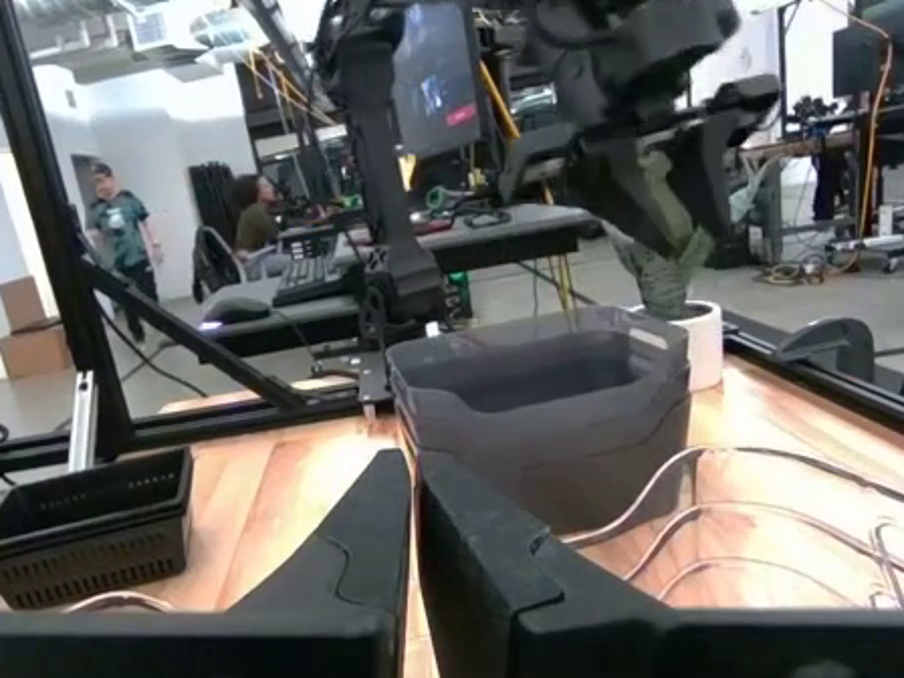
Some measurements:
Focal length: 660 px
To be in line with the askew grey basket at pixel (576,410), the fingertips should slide 13 cm to the right.
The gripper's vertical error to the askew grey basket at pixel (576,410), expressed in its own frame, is 13 cm down.
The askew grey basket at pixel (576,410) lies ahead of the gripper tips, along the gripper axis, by 29 cm.
